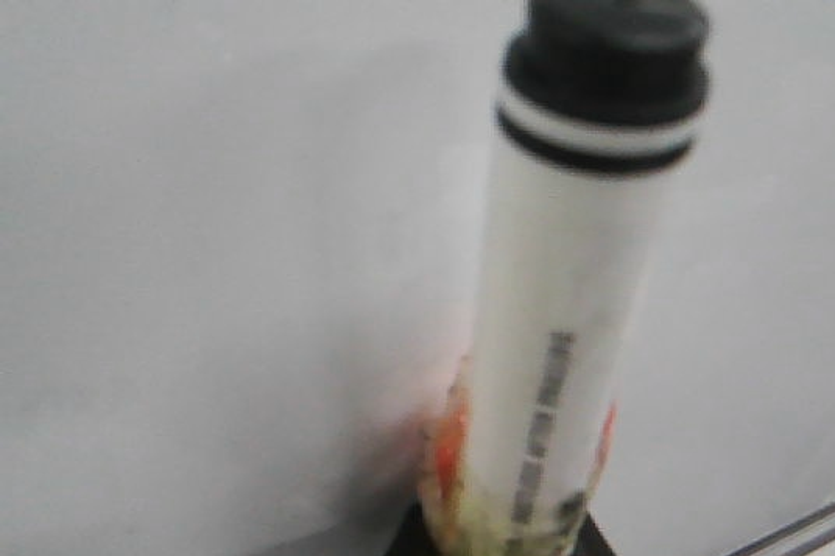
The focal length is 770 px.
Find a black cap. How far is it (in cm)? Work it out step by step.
Location: (597, 61)
Edge pixels: (505, 63), (700, 63)
Apparent size = 700 − 505 = 195 px
Actual size ≈ 1.3 cm
Distance from the camera = focal length × actual size ÷ apparent size = 770 × 1.3 ÷ 195 = 5.1 cm
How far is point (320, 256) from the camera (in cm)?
8.2
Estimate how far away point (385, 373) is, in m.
0.099
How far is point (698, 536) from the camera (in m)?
0.199
